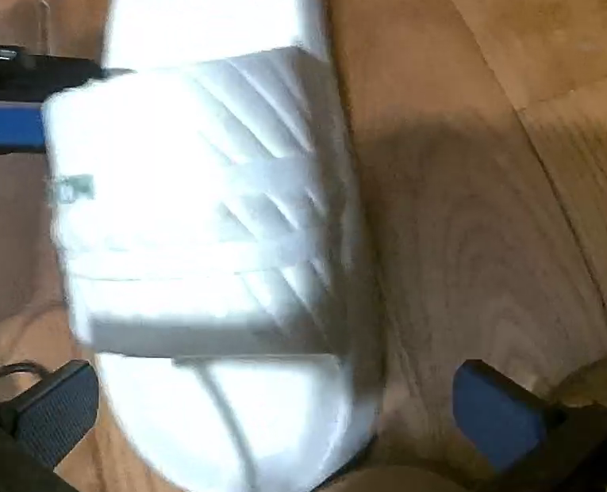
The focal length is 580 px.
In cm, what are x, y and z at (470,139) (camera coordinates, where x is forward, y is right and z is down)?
(19.9, 5.8, -3.7)

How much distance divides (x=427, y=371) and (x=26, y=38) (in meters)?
0.273

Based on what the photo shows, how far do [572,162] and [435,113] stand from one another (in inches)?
2.03

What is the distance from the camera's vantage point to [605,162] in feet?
0.595

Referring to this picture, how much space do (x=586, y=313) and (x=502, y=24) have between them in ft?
0.358

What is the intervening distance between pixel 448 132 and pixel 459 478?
0.116 m

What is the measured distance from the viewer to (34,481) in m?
0.065

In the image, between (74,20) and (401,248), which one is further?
(74,20)

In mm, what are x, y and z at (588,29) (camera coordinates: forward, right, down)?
(193, 106, -79)

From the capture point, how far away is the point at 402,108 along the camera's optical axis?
21.0 centimetres

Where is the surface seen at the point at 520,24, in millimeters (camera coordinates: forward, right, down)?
(202, 82, -82)

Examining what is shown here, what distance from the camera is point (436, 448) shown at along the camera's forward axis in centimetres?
17.7

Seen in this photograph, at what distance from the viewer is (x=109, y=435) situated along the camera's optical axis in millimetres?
218

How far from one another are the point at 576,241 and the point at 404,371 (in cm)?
7.0

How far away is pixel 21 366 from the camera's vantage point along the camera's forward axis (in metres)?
0.247

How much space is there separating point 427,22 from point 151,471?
200mm

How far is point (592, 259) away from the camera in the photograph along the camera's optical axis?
0.578ft

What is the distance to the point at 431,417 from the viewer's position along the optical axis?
18.1 centimetres

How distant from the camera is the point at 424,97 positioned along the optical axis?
0.684ft
